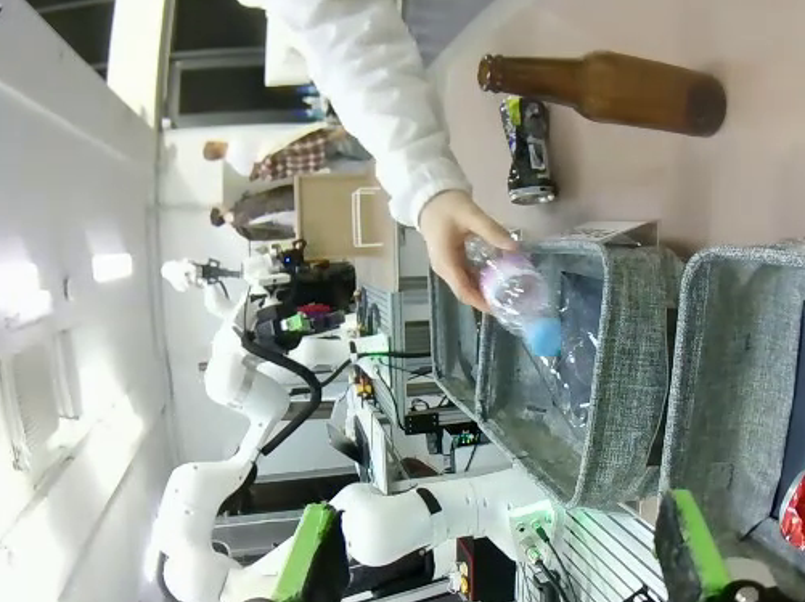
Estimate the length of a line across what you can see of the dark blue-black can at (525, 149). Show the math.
True size ≈ 4.6 cm
Endpoints: (510, 151), (549, 148)
Size in pixels = √((549 − 510)² + (151 − 148)²) = 39 px
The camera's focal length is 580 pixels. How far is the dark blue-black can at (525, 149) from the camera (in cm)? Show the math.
Distance from the camera = focal length × true size ÷ size in pixels = 580 × 4.6 ÷ 39 = 68.4 cm
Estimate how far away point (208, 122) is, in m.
4.760
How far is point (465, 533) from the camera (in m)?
1.038
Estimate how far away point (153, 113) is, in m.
4.358
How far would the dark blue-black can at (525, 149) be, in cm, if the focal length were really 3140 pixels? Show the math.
Distance from the camera = focal length × true size ÷ size in pixels = 3140 × 4.6 ÷ 39 = 370.4 cm
